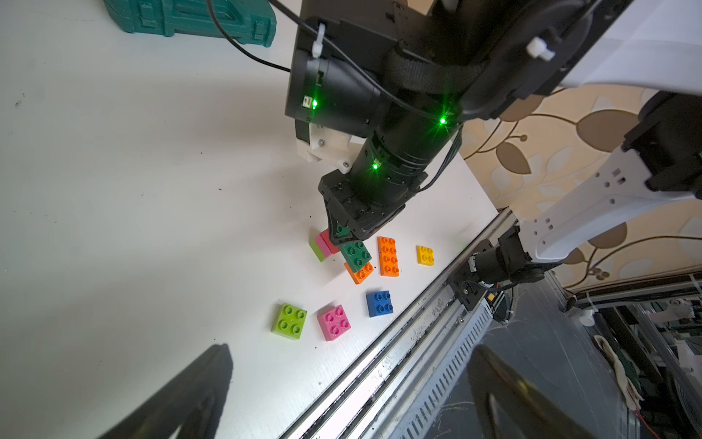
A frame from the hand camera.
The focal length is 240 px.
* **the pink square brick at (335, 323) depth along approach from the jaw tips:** 16.4 centimeters
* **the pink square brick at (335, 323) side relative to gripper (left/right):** left
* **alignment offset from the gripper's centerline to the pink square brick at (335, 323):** left by 1.7 centimeters, then down by 17.0 centimeters
